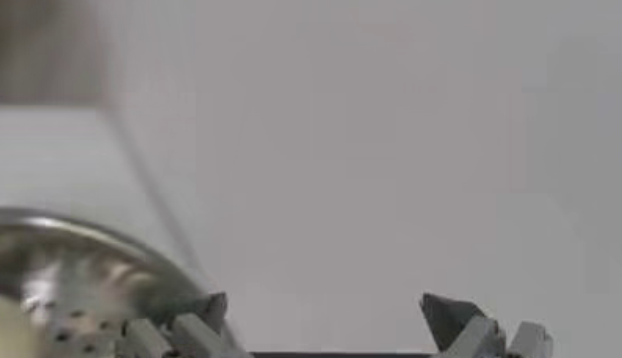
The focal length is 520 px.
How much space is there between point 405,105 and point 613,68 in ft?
0.55

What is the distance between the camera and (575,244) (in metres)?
0.34

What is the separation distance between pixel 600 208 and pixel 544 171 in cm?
4.3

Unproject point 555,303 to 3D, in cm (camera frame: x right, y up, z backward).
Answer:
(16.8, -8.6, -35.8)

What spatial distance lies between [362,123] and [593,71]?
20.8 cm

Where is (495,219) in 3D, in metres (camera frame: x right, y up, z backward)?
(0.138, -0.030, -0.389)

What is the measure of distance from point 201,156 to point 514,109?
0.44m

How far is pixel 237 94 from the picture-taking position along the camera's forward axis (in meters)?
0.65

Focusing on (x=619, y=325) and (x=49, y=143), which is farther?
(x=49, y=143)

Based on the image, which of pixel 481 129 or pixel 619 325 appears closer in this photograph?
pixel 619 325

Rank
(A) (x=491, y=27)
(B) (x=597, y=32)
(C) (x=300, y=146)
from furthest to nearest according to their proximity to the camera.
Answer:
1. (C) (x=300, y=146)
2. (A) (x=491, y=27)
3. (B) (x=597, y=32)

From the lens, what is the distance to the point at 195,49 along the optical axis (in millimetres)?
707

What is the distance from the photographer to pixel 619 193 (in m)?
0.32

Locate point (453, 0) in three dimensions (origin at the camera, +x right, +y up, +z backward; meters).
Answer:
(0.109, 0.136, -0.400)

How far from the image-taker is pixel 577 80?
33.4 centimetres

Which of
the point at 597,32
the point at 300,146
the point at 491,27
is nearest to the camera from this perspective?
the point at 597,32

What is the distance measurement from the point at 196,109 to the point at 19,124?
234 mm

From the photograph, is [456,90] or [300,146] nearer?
[456,90]

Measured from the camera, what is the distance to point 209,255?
66.6 cm

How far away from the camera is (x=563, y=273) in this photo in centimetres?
35.2

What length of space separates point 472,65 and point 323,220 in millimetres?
228

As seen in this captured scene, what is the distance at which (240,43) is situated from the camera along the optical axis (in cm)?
63.7

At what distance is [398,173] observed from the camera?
1.508 feet
